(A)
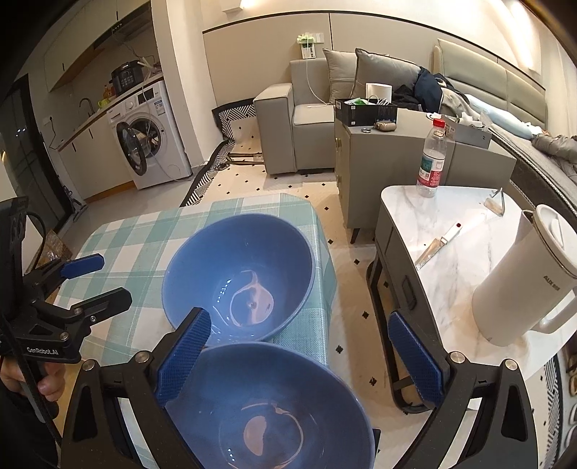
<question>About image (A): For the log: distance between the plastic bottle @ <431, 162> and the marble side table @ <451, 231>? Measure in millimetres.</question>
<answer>183mm.</answer>
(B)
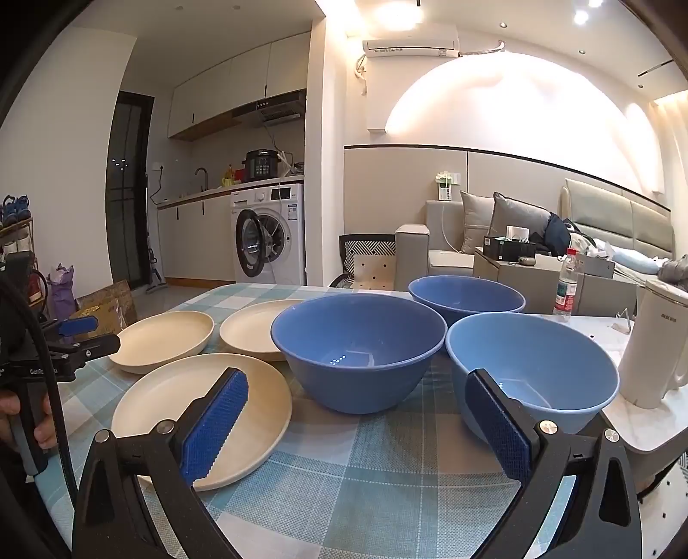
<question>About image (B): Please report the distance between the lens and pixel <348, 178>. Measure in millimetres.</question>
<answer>2086mm.</answer>
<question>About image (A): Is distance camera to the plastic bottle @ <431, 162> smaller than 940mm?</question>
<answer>Yes.</answer>
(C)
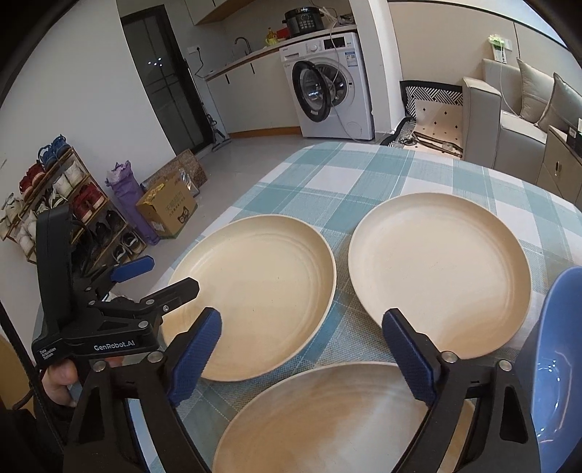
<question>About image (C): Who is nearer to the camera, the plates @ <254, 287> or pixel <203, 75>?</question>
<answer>The plates @ <254, 287>.</answer>
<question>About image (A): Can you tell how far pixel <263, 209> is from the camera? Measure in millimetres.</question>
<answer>410mm.</answer>
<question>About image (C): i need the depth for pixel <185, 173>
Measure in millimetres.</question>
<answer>1408mm.</answer>
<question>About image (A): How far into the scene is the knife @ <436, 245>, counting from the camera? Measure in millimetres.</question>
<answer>414mm.</answer>
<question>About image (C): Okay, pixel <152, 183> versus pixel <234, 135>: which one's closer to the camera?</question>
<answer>Pixel <152, 183>.</answer>
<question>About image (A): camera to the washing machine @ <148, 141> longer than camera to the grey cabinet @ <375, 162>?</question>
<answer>Yes.</answer>
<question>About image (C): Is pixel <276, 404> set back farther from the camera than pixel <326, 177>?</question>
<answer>No.</answer>
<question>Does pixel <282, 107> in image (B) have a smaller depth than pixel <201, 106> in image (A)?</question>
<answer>No.</answer>
